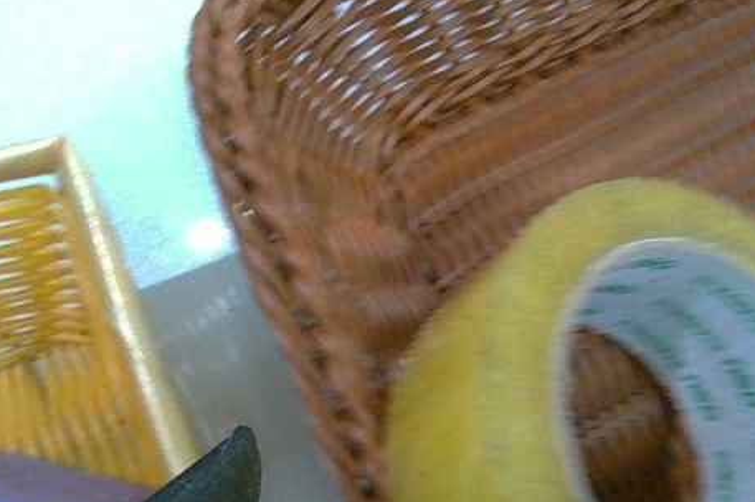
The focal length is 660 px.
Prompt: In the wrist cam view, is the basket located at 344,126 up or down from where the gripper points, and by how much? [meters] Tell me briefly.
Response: A correction of 0.016m up.

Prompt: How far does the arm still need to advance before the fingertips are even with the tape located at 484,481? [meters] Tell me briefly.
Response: Estimated 0.016m.

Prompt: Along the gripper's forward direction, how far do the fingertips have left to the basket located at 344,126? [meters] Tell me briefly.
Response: About 0.140m.

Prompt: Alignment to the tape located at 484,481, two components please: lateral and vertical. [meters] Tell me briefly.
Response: Adjust 0.004m to the left and 0.020m down.

